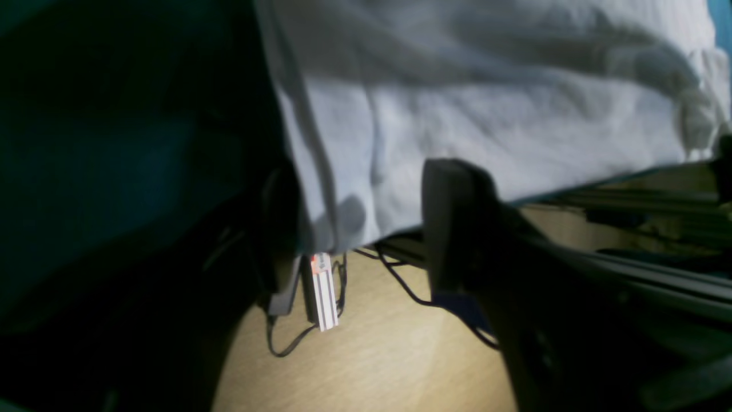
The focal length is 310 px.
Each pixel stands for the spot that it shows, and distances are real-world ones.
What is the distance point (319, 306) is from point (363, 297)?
193 mm

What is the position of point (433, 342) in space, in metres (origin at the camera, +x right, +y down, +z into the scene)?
(0.245, 0.535, 1.248)

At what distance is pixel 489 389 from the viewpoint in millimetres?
1485

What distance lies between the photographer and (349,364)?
3.443ft

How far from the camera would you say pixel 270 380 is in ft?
2.98

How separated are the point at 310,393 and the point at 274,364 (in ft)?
0.58

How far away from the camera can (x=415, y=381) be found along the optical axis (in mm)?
1215

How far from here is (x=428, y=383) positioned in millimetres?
1256

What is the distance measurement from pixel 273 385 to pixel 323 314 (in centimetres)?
26.2

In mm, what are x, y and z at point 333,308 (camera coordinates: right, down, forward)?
(-114, 293, 921)

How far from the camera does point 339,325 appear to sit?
1.01 m

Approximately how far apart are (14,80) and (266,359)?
96.6cm

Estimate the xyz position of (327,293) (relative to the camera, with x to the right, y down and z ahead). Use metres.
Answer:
(-0.130, 0.246, 0.906)

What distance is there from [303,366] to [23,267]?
1.00 meters

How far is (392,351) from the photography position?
114.0cm

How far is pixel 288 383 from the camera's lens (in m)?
0.94

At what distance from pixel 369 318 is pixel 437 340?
36.9 centimetres

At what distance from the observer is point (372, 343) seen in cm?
108.6
